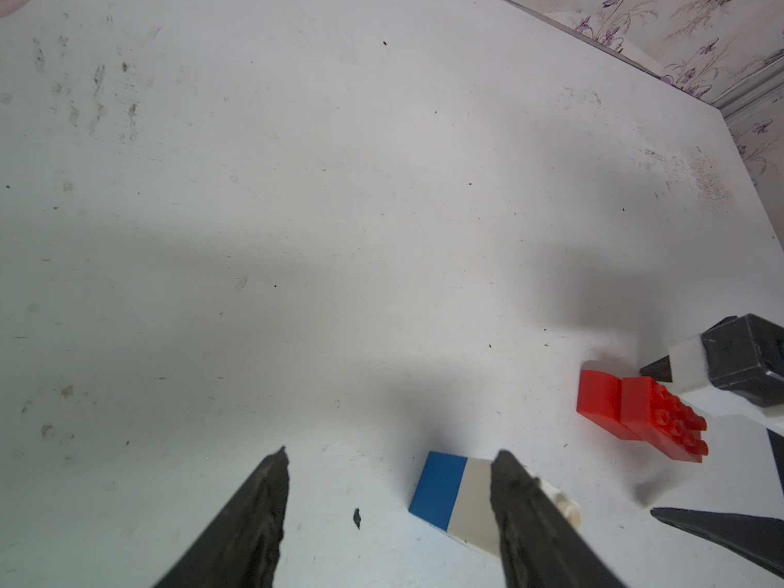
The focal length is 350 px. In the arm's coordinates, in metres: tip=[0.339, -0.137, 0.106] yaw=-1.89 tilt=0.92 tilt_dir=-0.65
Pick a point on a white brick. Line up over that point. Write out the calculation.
White brick: at (476, 499)
Where the gripper would land: (314, 448)
Gap right in the image ≈ 0.062 m
Gap up in the image ≈ -0.018 m
Image right, in the arm's axes = (cos(yaw), sin(yaw)) = (cos(-1.89), sin(-1.89)) = (-0.314, -0.949)
Image up, in the arm's axes = (-sin(yaw), cos(yaw)) = (0.949, -0.314)
Move = gap right × image right + gap up × image up = 0.062 × (-0.314, -0.949) + (-0.018) × (0.949, -0.314) = (-0.037, -0.053) m
Goal = tip + move = (0.339, -0.137) + (-0.037, -0.053) = (0.302, -0.190) m
Length of the move = √((-0.037)² + (-0.053)²) = 0.065 m
Lined up before moving (within 0.02 m)? 0.065 ≥ 0.02, so no
